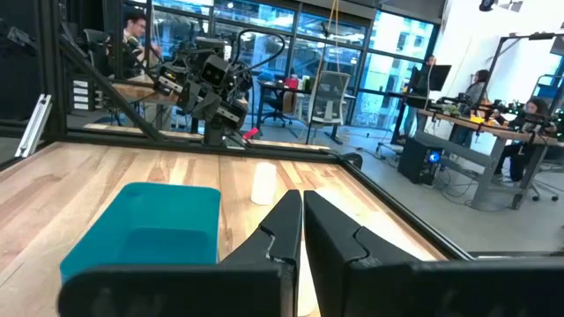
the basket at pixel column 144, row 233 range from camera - 39 centimeters.
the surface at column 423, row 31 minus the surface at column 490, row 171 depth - 209 centimeters.
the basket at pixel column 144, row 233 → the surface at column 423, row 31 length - 586 centimeters.
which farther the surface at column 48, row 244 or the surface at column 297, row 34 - The surface at column 297, row 34.
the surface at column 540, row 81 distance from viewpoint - 348 centimeters.
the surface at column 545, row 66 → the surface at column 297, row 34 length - 328 centimeters.
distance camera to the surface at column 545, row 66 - 343 centimeters.
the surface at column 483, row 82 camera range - 357 centimeters.
